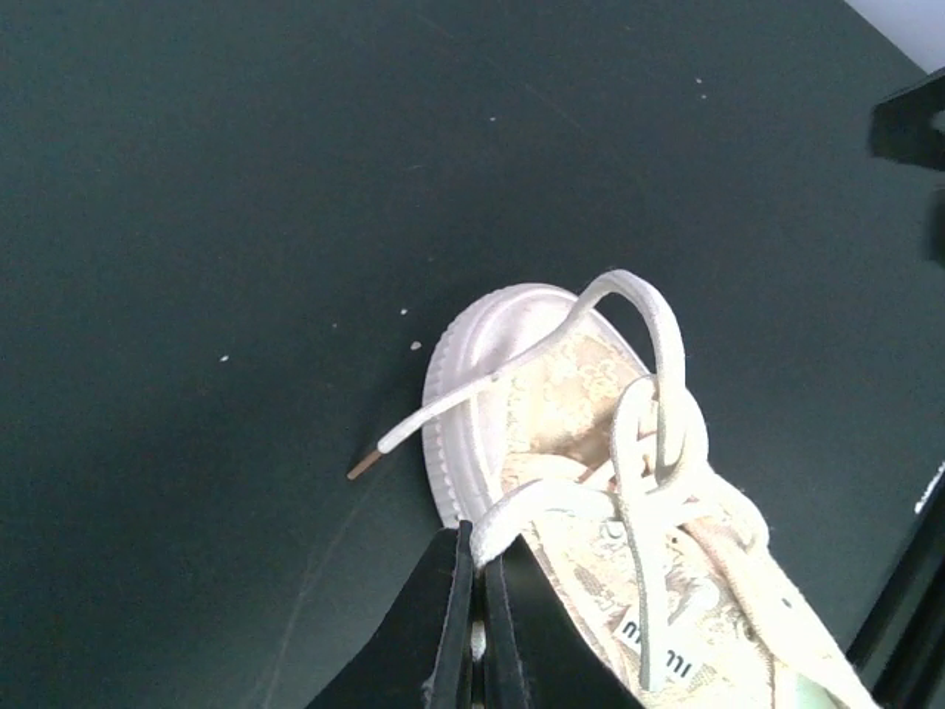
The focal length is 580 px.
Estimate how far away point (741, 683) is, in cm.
16.7
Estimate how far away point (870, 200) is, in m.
0.383
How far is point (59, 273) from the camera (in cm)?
23.3
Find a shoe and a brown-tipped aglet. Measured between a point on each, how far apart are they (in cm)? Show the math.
Shoe: pixel (563, 446), depth ~ 22.0 cm
Brown-tipped aglet: pixel (372, 458), depth ~ 23.5 cm
Difference in the image plane ~ 7.5 cm
Depth difference = 23.5 - 22.0 = 1.5 cm
Straight-line distance = sqrt(difference in the image plane**2 + depth difference**2) = sqrt(7.5**2 + 1.5**2) = 7.6 cm
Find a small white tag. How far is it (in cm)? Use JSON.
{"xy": [684, 663], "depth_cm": 17.1}
